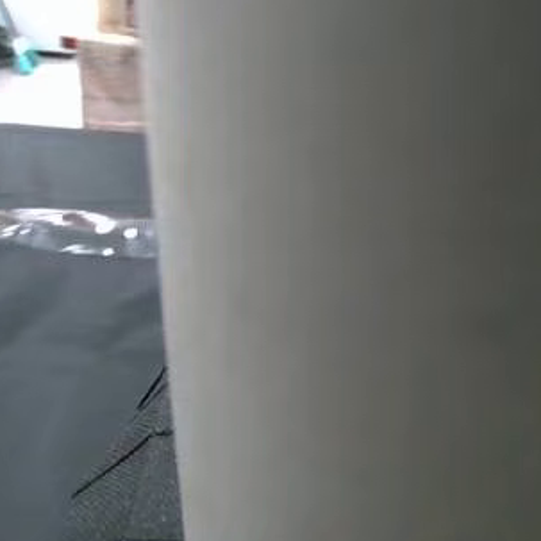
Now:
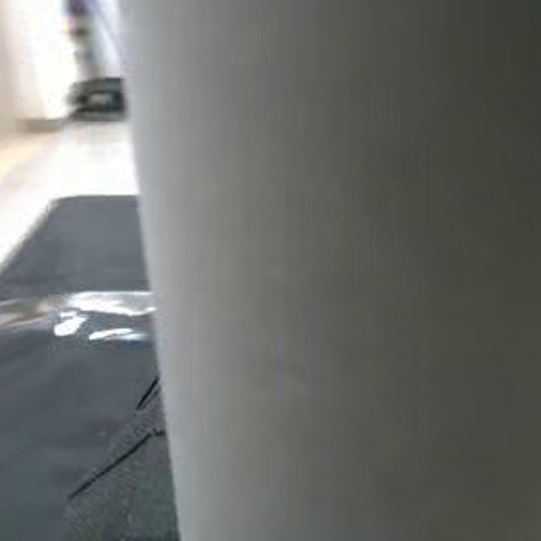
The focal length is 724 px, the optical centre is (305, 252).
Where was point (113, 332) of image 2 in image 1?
[73, 247]
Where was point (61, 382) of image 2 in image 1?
[31, 288]
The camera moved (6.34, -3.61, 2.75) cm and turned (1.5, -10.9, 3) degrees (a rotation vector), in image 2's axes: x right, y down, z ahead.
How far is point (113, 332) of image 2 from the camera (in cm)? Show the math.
In image 1: (73, 247)
Lens distortion: small
Corrected for the turn = (73, 247) rotated by (-1.5, 10.9, -3) degrees = (218, 274)
Disparity in x = 218 - 113 = 105 px
Pixels from centre = 218 - 305 = -87 px
Depth = (focal length * move right - pixels from centre * move ahead) / disparity = (724 * 6.34 - (-87) * 2.75) / 105 = (4590.16 - (-239.25)) / 105 = 4829.41 / 105 = 46.0 cm
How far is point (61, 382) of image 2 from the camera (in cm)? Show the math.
In image 1: (31, 288)
Lens distortion: small
Corrected for the turn = (31, 288) rotated by (-1.5, 10.9, -3) degrees = (182, 315)
Disparity in x = 182 - 61 = 121 px
Pixels from centre = 182 - 305 = -123 px
Depth = (focal length * move right - pixels from centre * move ahead) / disparity = (724 * 6.34 - (-123) * 2.75) / 121 = (4590.16 - (-338.25)) / 121 = 4928.41 / 121 = 40.7 cm
